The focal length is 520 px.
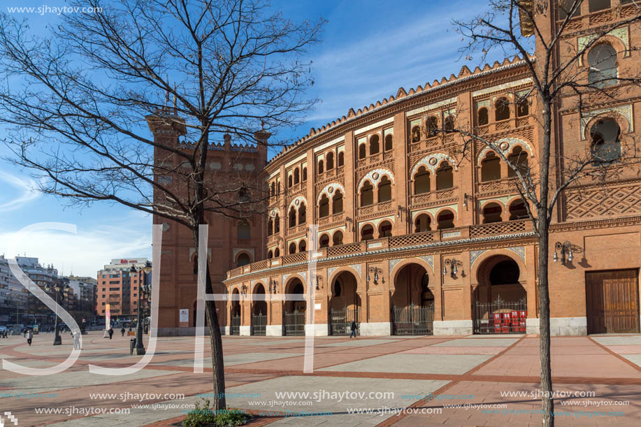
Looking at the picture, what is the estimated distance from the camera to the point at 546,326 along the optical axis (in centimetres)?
601

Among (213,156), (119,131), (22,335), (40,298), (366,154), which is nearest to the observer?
(119,131)

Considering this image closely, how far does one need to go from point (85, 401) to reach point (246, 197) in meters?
5.55

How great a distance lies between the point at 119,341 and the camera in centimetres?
4472

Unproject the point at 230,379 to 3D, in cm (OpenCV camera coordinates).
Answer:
(-235, 432, 1351)

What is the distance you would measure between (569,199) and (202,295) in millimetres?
23750

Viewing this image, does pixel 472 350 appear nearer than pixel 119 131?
No

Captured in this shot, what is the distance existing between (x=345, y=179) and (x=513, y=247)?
608 inches

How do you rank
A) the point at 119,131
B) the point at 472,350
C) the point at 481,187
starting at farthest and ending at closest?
the point at 481,187, the point at 472,350, the point at 119,131

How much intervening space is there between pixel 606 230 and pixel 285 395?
72.4 feet

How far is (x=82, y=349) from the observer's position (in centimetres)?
3169

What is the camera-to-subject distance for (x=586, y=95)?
25.0 m

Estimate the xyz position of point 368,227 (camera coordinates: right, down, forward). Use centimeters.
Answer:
(369, 109, 4028)

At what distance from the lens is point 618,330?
25.6 m

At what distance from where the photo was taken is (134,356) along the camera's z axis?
23.6m

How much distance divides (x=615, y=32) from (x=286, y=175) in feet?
99.0

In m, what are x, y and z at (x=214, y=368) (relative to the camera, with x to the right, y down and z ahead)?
(-1.77, 2.60, 8.70)

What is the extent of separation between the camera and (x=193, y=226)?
354 inches

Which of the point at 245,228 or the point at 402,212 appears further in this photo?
the point at 245,228

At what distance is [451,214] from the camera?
35812mm

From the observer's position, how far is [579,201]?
27.3 meters

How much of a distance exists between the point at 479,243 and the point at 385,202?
368 inches

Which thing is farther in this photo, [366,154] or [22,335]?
[22,335]
